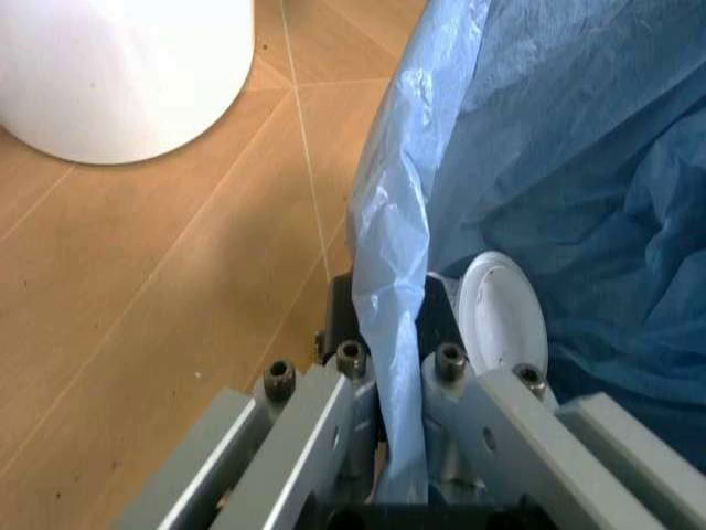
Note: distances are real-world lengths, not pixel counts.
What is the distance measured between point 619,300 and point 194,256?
403mm

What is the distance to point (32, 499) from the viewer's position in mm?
327

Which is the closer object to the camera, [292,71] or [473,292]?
[473,292]

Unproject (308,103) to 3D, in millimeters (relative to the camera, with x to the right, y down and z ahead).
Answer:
(-61, -176, 518)

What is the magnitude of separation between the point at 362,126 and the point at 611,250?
0.371 m

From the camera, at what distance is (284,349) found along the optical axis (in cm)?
40.8

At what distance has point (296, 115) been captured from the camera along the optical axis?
0.508m

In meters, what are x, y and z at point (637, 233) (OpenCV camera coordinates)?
(0.159, -0.013, 0.198)

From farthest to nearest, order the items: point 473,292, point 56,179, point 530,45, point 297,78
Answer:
point 297,78
point 56,179
point 473,292
point 530,45

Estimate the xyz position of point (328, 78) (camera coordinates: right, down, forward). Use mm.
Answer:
(-33, -210, 538)

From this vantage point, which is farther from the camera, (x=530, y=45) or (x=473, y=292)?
(x=473, y=292)

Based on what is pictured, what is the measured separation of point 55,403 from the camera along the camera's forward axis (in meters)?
0.352

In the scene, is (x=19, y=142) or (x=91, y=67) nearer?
(x=91, y=67)

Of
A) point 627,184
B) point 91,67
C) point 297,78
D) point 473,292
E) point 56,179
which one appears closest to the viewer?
point 627,184

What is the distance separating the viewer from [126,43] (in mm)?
331

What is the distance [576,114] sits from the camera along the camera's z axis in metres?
0.191

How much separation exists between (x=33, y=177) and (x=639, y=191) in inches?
22.47

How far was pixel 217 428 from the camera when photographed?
0.253 ft

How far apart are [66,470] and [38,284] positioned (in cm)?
15.3

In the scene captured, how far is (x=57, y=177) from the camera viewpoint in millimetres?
419

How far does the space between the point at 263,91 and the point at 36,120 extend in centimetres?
25.7

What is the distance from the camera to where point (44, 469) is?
0.335 metres

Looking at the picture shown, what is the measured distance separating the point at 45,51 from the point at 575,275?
1.476ft
